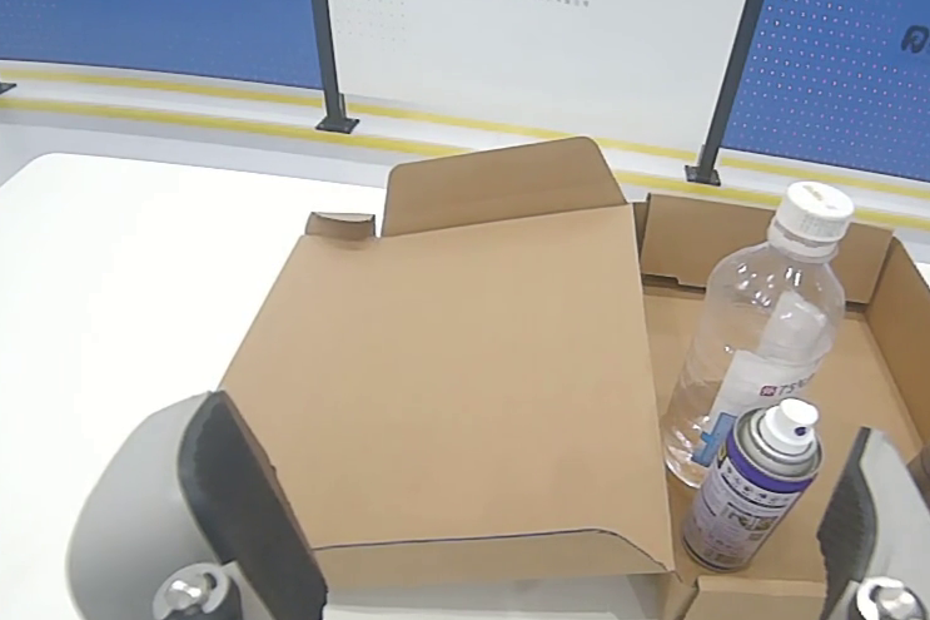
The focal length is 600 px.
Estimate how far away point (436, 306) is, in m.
0.41
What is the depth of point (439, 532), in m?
0.29
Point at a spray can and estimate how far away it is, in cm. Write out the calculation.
Position in the image: (770, 457)
Endpoints: (716, 462), (793, 504)
Apparent size = √((793 - 716)² + (504 - 462)²) = 88 px
True size ≈ 3.9 cm
Distance = focal length · true size / apparent size = 600 · 3.9 / 88 = 26.6 cm
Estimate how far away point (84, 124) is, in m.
2.19
